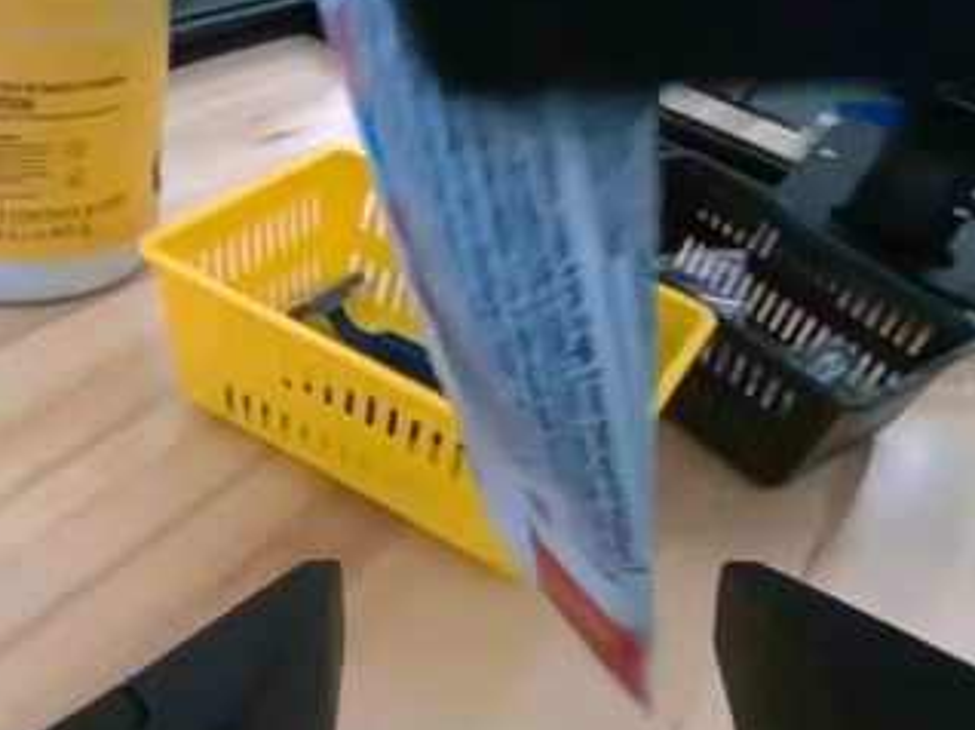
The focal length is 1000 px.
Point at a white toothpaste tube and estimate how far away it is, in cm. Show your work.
Pixel: (516, 283)
Edge pixels: (421, 308), (657, 232)
Size in the image = √((657 - 421)² + (308 - 232)²) = 248 px
Actual size ≈ 2.2 cm
Distance from the camera = focal length · actual size / size in the image = 1000 · 2.2 / 248 = 8.9 cm
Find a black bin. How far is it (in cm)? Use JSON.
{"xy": [807, 311], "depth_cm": 42.0}
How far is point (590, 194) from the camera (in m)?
0.077
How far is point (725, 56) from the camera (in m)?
0.069
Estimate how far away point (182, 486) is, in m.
0.294
